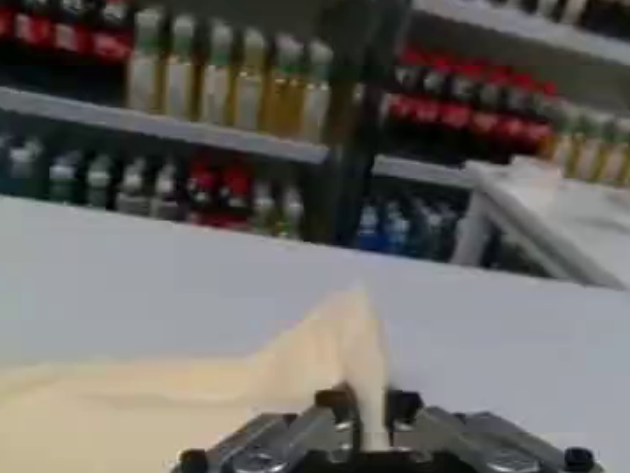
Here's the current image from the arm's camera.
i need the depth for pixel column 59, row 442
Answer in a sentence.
That's 26.2 cm.

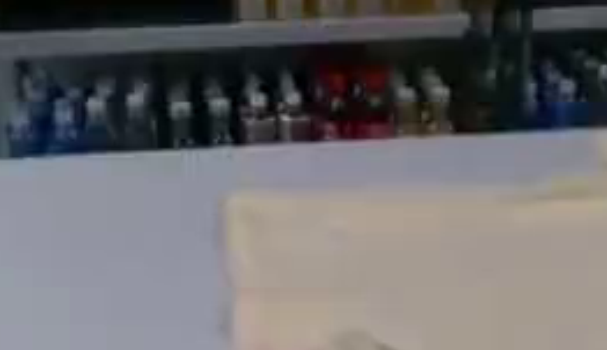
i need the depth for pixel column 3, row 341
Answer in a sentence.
That's 44.3 cm.

